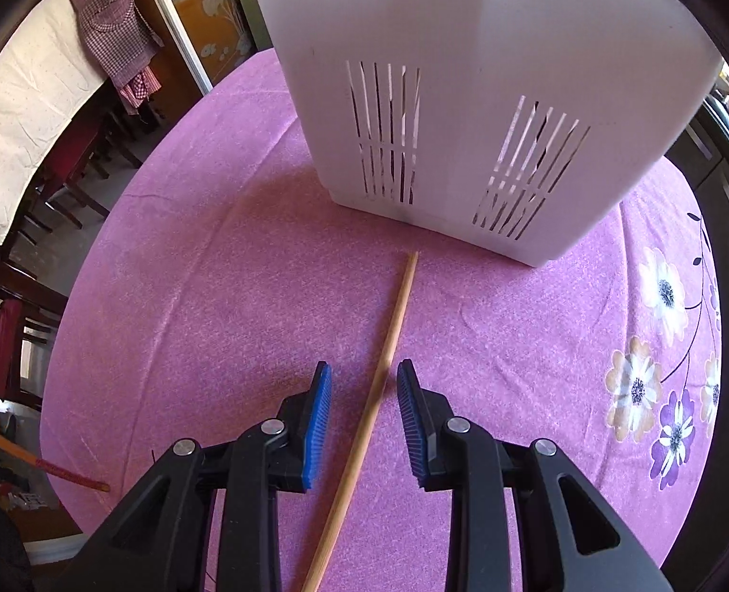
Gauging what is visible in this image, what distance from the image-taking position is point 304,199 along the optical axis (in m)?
0.17

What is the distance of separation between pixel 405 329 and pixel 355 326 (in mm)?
24

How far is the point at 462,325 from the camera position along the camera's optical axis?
0.445 ft

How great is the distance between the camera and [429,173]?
0.11 metres

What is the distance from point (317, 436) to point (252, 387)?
0.06 m

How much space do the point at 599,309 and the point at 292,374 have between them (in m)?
0.17

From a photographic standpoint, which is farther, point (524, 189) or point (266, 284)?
point (266, 284)

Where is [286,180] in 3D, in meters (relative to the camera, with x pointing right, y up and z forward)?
(-0.050, 0.074, 0.174)

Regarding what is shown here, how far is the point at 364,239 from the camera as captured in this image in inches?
6.10

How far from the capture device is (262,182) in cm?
17.6

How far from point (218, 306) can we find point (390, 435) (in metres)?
0.11

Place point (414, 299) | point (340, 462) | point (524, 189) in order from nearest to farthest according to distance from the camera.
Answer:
point (524, 189), point (340, 462), point (414, 299)

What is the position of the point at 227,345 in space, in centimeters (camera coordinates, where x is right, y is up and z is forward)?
(-7.2, -2.6, 14.1)

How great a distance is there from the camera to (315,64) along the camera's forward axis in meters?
0.07

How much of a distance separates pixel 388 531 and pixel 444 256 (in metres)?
0.14

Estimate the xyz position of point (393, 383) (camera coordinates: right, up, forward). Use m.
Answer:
(0.013, -0.040, 0.130)

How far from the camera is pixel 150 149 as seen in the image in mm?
1322

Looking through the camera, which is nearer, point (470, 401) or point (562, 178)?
point (562, 178)

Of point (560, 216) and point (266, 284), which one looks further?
point (266, 284)

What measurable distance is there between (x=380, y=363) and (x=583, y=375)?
0.11 meters

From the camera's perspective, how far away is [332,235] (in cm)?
15.7

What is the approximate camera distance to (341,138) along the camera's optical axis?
0.11 metres

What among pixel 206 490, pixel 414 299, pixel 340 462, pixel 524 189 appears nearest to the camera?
pixel 206 490
